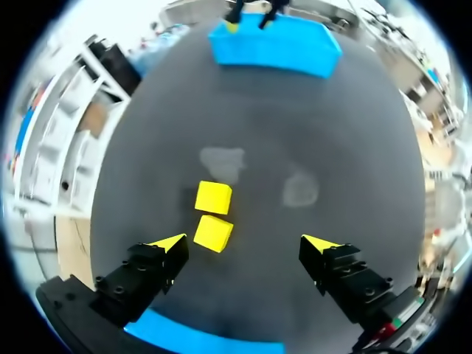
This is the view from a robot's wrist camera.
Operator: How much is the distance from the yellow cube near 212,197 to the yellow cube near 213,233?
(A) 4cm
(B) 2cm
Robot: A
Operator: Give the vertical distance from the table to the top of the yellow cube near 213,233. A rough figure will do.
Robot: 3cm
